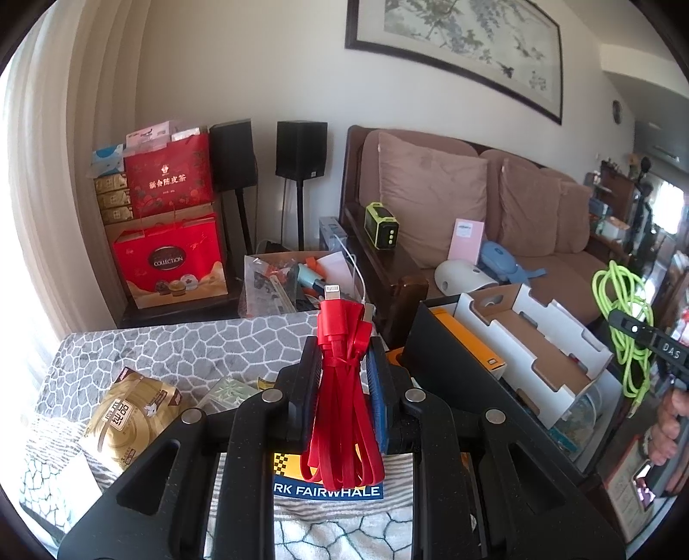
[request] Do you think the surface at (433, 252) or the white-edged cardboard box at (538, 340) is closer to the camera?
[reply] white-edged cardboard box at (538, 340)
[request] Where in the image do you see a grey patterned table, and how far from the camera (in cm)?
[reply] (181, 344), 34.7 centimeters
[request] What's the z-distance of the surface at (362, 119) from the camera (cm)? Number only.
[reply] 103.7
